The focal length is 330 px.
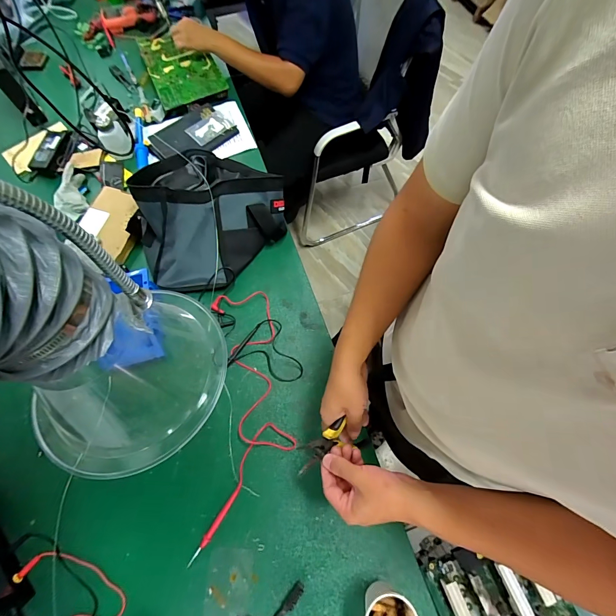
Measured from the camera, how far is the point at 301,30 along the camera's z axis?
0.953 metres

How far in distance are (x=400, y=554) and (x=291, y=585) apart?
0.187 metres

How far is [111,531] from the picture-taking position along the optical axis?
561 mm

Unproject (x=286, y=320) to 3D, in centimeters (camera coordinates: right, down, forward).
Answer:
(-4.7, 2.7, 71.3)

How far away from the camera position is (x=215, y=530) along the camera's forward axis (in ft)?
1.828

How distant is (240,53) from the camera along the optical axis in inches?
38.03

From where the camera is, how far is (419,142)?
1.399 metres

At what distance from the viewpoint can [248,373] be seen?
0.668 m

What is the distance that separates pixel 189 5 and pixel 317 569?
1665 mm

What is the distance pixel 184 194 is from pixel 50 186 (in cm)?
43.8

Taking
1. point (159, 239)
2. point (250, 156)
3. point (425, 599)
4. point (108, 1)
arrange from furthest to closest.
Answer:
1. point (108, 1)
2. point (250, 156)
3. point (159, 239)
4. point (425, 599)

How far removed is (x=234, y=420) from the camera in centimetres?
63.2

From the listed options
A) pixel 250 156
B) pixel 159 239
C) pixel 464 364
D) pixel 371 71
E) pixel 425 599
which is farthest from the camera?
pixel 371 71

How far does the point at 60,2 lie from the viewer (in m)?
1.165

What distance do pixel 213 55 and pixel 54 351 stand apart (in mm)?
1116

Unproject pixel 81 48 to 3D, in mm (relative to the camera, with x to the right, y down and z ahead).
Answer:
(-710, -814, 1034)

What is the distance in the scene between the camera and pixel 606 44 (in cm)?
15.8

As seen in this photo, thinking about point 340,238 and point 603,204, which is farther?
point 340,238

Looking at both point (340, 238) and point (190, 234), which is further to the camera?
point (340, 238)

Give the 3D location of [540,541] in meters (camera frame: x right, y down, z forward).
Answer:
(0.230, 0.231, 0.326)

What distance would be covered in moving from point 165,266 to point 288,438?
453 millimetres

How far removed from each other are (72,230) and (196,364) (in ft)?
0.632

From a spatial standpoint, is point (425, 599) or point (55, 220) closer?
point (55, 220)
